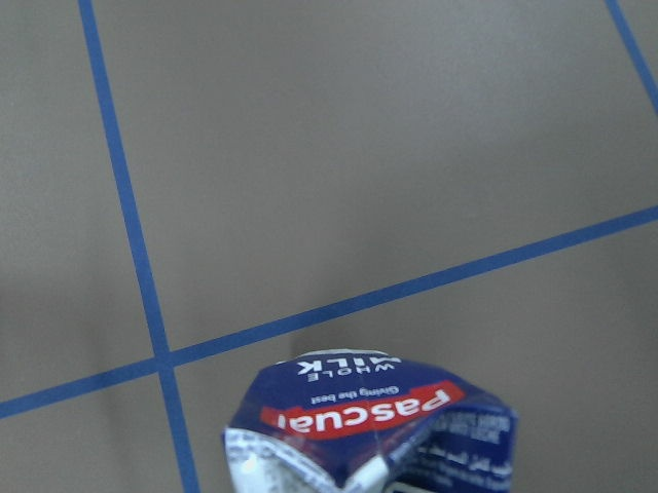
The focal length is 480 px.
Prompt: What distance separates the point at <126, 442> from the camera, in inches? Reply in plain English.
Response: That's 11.9 inches.

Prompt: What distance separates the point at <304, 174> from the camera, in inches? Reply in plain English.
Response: That's 13.5 inches.

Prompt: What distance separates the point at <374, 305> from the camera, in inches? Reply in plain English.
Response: That's 12.8 inches.

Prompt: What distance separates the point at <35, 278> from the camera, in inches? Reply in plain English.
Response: That's 12.7 inches.

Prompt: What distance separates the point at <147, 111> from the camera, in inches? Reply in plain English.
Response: That's 13.8 inches.

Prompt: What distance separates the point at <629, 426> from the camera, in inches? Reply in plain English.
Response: That's 12.4 inches.

